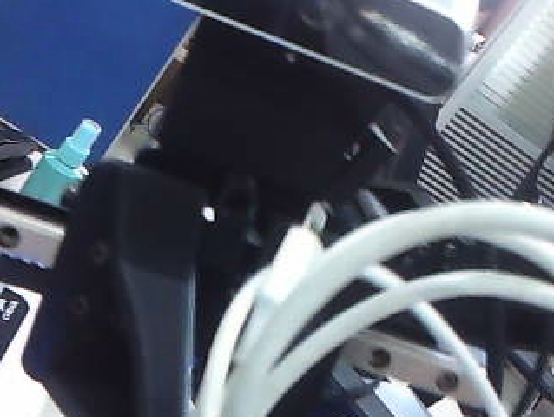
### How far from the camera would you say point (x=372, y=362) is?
8.2 in

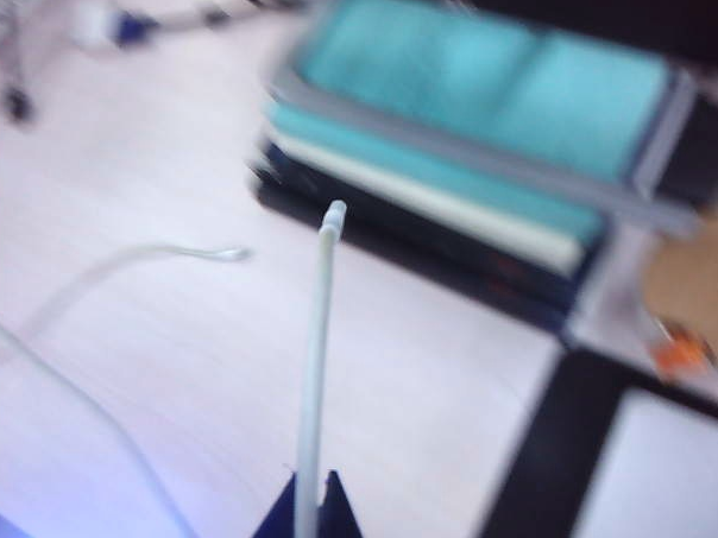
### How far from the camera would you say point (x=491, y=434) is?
15.7 in

